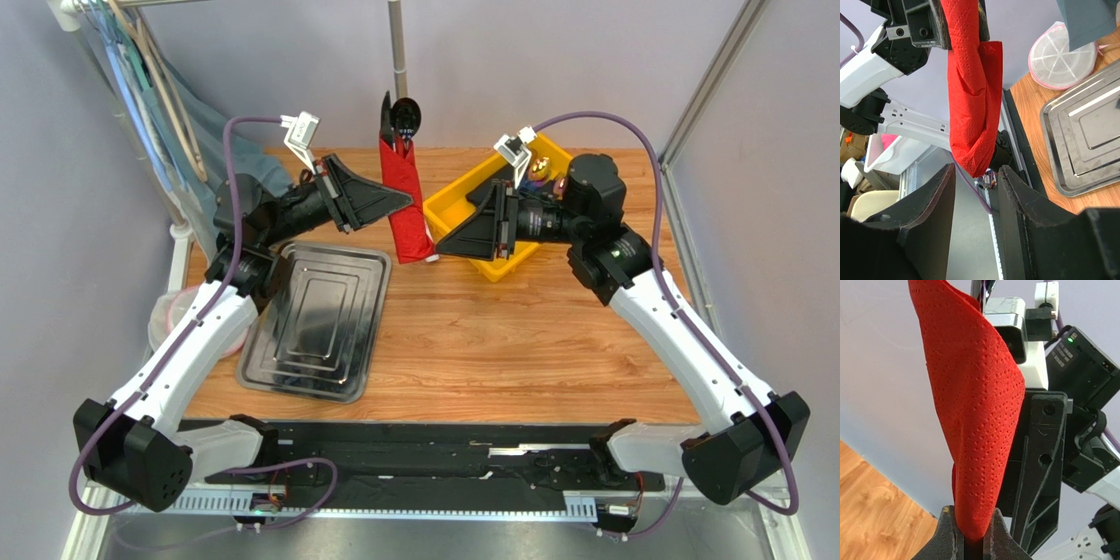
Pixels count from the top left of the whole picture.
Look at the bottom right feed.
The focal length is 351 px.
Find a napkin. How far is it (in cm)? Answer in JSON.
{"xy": [975, 396], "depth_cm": 10.8}
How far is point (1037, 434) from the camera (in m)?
0.231
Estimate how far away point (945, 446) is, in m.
0.841
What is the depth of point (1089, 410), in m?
0.329
